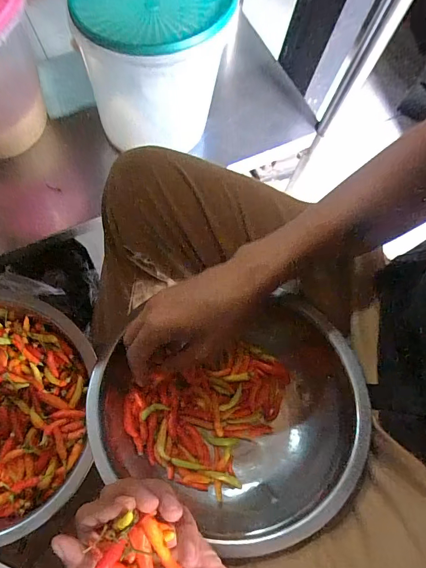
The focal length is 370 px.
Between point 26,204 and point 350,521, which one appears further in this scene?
point 26,204

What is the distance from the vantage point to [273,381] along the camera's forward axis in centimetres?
46.7

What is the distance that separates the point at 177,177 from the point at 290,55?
37.15 inches

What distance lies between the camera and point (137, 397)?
433 millimetres

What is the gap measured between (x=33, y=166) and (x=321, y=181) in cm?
115.7

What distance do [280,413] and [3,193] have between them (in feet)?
2.333

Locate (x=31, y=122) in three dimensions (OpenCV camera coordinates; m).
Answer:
(-0.366, -0.312, 0.749)

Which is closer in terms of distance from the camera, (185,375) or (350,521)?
(350,521)

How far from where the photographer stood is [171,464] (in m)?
0.417

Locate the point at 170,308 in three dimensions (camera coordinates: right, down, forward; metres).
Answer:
(-0.041, 0.025, 0.336)

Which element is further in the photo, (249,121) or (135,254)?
(249,121)

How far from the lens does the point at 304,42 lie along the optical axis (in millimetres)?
1168

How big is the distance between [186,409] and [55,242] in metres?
0.450

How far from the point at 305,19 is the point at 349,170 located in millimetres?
629

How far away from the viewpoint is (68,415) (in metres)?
0.377

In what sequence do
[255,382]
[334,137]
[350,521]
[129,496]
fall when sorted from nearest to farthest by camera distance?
1. [129,496]
2. [350,521]
3. [255,382]
4. [334,137]

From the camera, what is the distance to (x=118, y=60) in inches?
23.39

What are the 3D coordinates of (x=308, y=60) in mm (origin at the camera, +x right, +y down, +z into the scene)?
(260, -626, 1244)

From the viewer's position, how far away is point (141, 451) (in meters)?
0.416

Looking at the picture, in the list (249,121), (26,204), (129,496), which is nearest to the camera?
(129,496)

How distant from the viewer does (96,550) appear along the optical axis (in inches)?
8.64

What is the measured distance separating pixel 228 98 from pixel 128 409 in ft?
2.352

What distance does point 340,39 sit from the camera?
96.9 cm
